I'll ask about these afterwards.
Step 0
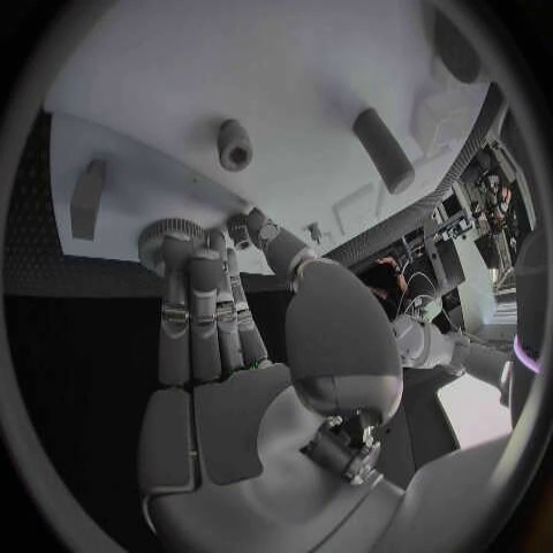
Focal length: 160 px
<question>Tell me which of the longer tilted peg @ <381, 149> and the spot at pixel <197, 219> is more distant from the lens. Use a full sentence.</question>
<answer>Of the longer tilted peg @ <381, 149> and the spot at pixel <197, 219>, the more distant from the viewpoint is the spot at pixel <197, 219>.</answer>
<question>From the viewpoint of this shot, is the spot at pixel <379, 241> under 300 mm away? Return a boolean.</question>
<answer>False</answer>
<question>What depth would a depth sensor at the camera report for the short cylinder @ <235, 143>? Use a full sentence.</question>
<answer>From the viewpoint of this photo, the short cylinder @ <235, 143> is 47 mm away.</answer>
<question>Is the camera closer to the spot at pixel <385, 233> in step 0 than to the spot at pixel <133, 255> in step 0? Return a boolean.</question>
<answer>False</answer>
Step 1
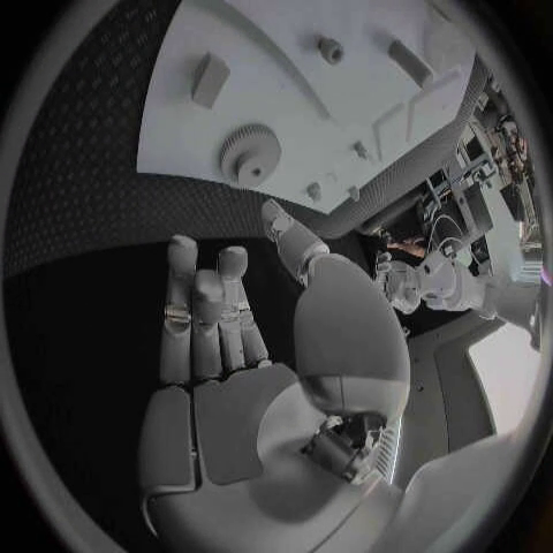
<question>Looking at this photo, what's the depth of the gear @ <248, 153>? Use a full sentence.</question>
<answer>The depth of the gear @ <248, 153> is 115 mm.</answer>
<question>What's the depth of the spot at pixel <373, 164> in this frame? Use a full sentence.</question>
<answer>In this image, the depth of the spot at pixel <373, 164> is roughly 223 mm.</answer>
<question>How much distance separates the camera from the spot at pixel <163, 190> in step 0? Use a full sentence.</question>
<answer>The camera is separated from the spot at pixel <163, 190> in step 0 by 75 mm.</answer>
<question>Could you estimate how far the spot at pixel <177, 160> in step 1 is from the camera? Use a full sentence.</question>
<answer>From the lens, the spot at pixel <177, 160> in step 1 is about 104 mm away.</answer>
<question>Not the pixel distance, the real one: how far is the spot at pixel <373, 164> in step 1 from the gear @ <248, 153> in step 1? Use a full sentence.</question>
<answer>Between the spot at pixel <373, 164> in step 1 and the gear @ <248, 153> in step 1, the distance is 250 mm.</answer>
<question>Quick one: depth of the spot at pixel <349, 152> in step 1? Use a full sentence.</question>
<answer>The estimated depth of the spot at pixel <349, 152> in step 1 from the camera is 184 mm.</answer>
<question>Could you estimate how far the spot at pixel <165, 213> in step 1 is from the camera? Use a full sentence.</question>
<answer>Seen from the camera, the spot at pixel <165, 213> in step 1 lies at a depth of 148 mm.</answer>
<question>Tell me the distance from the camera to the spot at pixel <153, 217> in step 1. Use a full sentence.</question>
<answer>The camera is separated from the spot at pixel <153, 217> in step 1 by 141 mm.</answer>
